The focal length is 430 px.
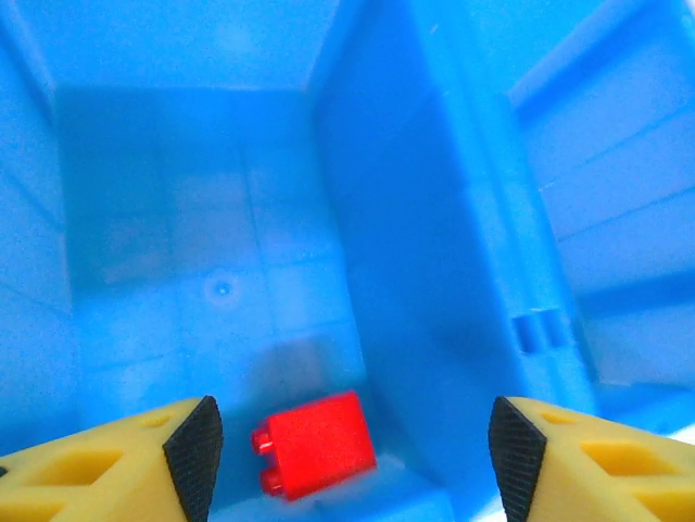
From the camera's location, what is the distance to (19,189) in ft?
0.49

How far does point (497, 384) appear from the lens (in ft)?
0.42

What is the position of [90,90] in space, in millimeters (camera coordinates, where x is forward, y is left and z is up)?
(204, 124, 82)

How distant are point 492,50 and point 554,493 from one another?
23.8 centimetres

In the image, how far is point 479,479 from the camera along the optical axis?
0.14 m

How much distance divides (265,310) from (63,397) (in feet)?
0.29

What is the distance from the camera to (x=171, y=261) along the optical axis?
20.1 centimetres

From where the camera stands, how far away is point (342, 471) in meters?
0.17

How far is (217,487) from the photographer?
0.18 meters

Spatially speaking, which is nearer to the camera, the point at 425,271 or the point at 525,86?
the point at 425,271

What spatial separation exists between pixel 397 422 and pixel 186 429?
5.14 inches

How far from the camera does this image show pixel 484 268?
0.13 m

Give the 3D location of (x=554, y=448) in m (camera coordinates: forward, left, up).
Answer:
(0.067, -0.033, -0.030)

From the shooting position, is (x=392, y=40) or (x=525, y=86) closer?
(x=392, y=40)

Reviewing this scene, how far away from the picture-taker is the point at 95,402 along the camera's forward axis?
0.575 ft

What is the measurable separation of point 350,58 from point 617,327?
21.1cm

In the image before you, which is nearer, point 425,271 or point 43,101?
point 425,271
